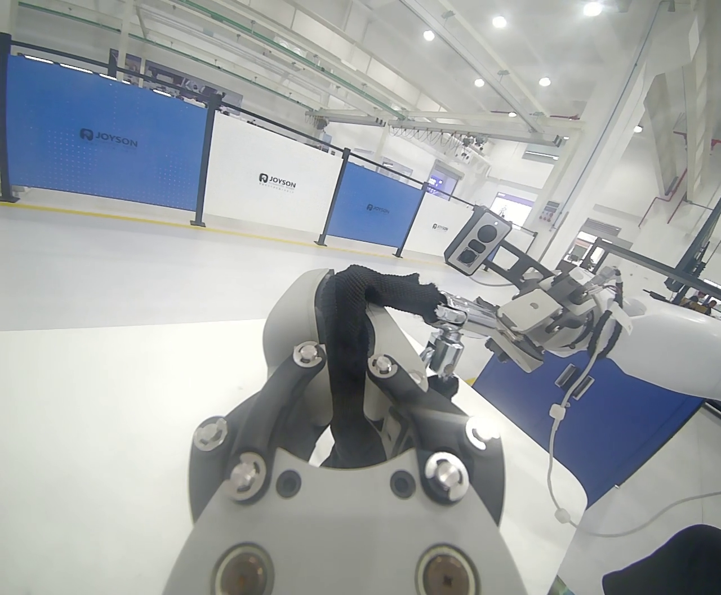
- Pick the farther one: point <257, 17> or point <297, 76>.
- point <297, 76>
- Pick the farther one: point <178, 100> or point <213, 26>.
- point <213, 26>
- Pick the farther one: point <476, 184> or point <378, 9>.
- point <476, 184>
